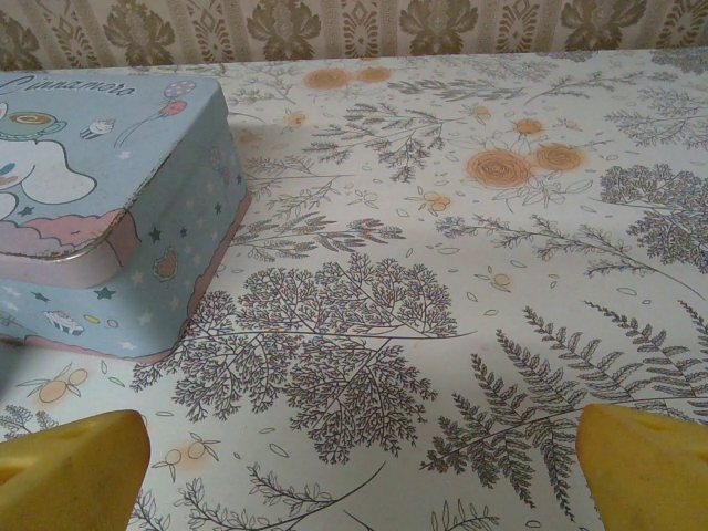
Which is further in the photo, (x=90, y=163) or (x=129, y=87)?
(x=129, y=87)

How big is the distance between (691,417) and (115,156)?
0.837ft

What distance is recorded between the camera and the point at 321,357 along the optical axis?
196 millimetres

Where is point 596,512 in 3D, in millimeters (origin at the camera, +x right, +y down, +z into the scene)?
(83, 86, 148)

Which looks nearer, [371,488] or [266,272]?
[371,488]

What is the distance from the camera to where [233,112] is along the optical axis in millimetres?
347

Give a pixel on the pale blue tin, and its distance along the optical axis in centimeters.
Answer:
(112, 209), 15.7 centimeters

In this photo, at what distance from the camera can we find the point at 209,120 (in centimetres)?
21.0

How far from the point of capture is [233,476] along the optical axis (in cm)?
16.4

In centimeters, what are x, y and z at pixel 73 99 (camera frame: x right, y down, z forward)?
(-14.3, -8.4, 21.5)

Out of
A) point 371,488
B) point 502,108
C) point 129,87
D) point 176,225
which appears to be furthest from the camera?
point 502,108

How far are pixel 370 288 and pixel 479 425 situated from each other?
83mm

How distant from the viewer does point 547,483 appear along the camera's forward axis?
15.5 centimetres

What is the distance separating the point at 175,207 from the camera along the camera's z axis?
7.45 inches

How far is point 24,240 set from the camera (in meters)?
0.148

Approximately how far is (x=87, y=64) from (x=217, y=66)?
5.80 inches

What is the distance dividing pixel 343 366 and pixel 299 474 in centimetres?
4.7

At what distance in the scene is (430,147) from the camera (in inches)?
11.74
